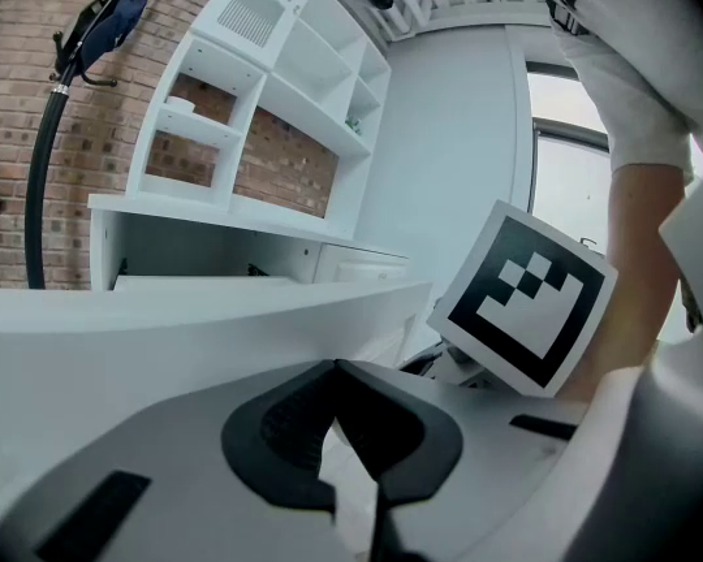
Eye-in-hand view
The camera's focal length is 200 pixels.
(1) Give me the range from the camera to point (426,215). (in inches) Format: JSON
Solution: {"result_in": 46.6}
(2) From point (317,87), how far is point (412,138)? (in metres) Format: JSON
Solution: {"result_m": 0.725}
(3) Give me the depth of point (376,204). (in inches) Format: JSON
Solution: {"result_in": 53.4}
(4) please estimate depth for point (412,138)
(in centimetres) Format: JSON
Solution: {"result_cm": 117.1}
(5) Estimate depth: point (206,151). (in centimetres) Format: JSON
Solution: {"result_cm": 60.1}
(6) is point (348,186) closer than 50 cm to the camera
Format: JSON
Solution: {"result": false}
